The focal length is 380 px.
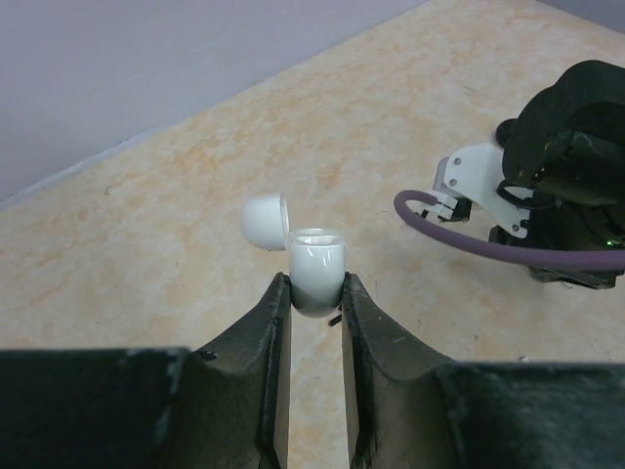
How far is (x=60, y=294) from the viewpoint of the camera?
1.474 feet

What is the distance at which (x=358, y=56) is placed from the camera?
651 mm

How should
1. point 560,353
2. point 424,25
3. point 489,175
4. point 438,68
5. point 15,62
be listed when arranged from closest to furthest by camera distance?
point 489,175 → point 560,353 → point 15,62 → point 438,68 → point 424,25

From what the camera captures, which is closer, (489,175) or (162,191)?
(489,175)

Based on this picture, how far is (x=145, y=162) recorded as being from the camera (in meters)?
0.562

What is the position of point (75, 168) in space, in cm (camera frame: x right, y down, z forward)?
(-36.4, -10.0, 56.9)

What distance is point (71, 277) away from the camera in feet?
1.513

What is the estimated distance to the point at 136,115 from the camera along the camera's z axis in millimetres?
572

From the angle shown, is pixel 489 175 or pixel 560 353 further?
pixel 560 353

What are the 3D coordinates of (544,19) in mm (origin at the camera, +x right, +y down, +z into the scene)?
(392, -373, 652)

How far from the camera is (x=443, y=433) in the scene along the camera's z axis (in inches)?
1.69

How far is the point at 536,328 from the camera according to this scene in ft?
1.194

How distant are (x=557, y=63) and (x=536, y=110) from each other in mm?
481

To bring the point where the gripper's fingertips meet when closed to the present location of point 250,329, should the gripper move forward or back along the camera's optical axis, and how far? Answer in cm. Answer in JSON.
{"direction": "back", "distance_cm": 5.7}

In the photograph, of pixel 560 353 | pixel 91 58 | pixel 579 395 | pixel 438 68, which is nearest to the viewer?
pixel 579 395

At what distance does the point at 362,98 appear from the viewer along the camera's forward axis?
587 mm

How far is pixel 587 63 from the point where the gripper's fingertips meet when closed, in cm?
17.8

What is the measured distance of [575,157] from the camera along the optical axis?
196mm

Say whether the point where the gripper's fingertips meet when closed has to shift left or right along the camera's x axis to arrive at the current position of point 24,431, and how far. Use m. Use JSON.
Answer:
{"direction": "left", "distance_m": 0.024}

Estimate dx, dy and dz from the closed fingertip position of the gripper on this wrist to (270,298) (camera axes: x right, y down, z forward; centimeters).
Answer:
(-1.6, 0.0, -3.1)

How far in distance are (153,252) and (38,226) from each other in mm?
189

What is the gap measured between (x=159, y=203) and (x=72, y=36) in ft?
0.737

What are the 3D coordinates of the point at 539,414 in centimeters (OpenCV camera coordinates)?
(1.8, 1.5, 3.1)

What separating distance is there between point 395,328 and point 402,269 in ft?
1.080

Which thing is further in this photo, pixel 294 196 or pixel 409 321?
pixel 294 196

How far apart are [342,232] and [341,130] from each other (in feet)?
0.585

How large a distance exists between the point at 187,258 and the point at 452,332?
307 mm
